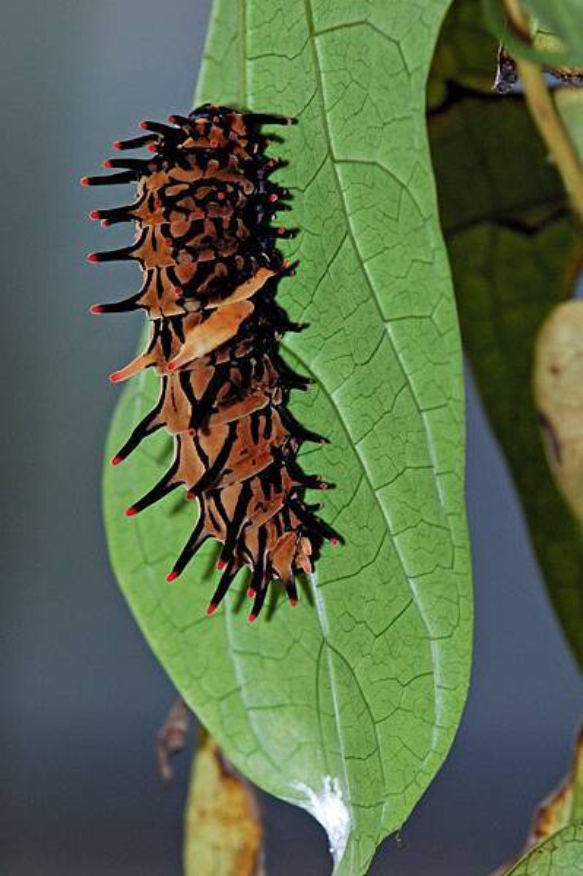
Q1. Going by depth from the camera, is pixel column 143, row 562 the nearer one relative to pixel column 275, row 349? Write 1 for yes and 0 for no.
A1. 0

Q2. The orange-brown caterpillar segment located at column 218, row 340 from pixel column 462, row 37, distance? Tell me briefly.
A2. Somewhere around 7.7 centimeters.

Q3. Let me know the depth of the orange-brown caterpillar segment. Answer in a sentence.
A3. It's roughly 19.9 centimeters from the lens.

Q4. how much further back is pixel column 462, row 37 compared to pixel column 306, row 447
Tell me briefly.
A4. Estimated 4.5 centimeters.

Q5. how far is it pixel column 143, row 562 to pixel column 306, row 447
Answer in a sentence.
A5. That's roughly 3.9 centimeters.

